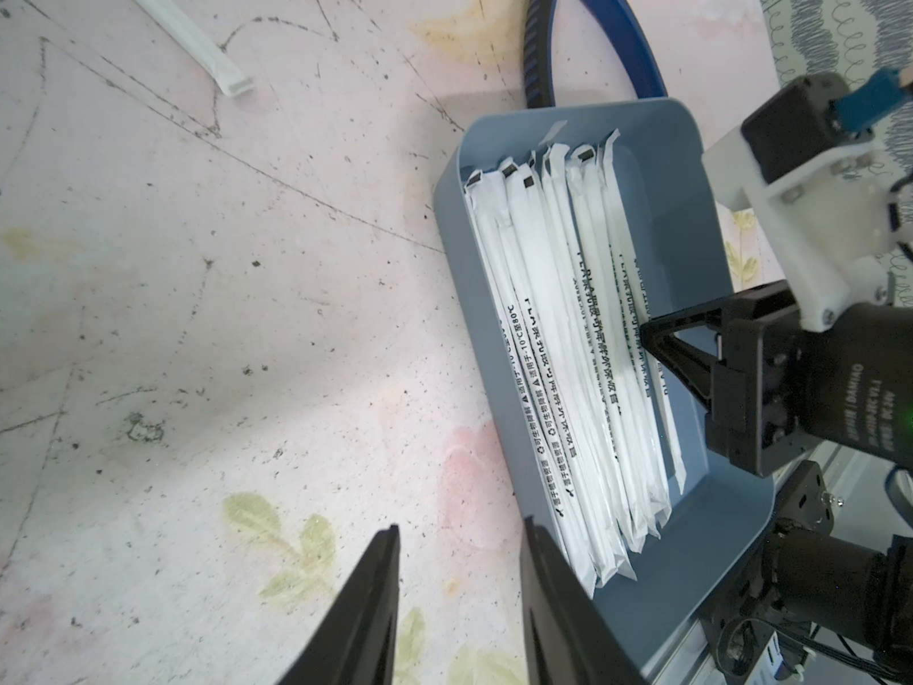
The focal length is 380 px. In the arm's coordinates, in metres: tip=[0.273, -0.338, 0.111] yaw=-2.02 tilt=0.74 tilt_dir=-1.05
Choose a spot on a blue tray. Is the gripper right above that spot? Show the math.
Blue tray: at (726, 503)
Spot straight below the gripper: (369, 473)
Error right in the image ≈ 0.253 m
Error up in the image ≈ -0.041 m
Image right, in the arm's axes = (cos(yaw), sin(yaw)) = (cos(-2.02), sin(-2.02)) = (-0.434, -0.901)
Image up, in the arm's axes = (-sin(yaw), cos(yaw)) = (0.901, -0.434)
Move = error right × image right + error up × image up = 0.253 × (-0.434, -0.901) + (-0.041) × (0.901, -0.434) = (-0.147, -0.210) m
New position = tip + move = (0.273, -0.338) + (-0.147, -0.210) = (0.126, -0.548) m
Length of the move = √((-0.147)² + (-0.210)²) = 0.256 m
Lined up (within 0.02 m)? 0.256 ≥ 0.02, so no
